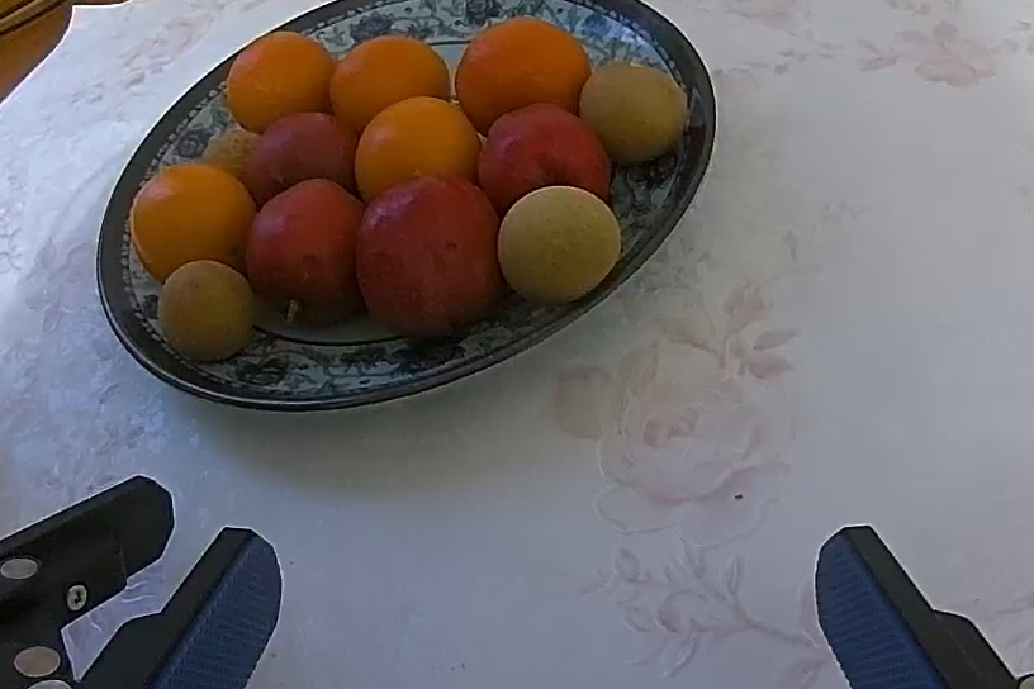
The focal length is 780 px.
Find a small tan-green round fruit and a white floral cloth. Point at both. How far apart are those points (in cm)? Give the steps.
Small tan-green round fruit: pixel (560, 237), depth: about 15.1 cm
White floral cloth: pixel (1032, 283), depth: about 16.2 cm
Gap in the image plane: about 11.3 cm
Depth gap = 16.2 - 15.1 = 1.1 cm
Total distance = sqrt(gap in the image plane^2 + depth gap^2) = sqrt(11.3^2 + 1.1^2) = 11.4 cm
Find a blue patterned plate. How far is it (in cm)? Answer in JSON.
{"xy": [293, 369], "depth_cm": 17.0}
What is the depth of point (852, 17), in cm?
24.1
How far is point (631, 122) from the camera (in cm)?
17.7
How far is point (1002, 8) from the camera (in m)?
0.235
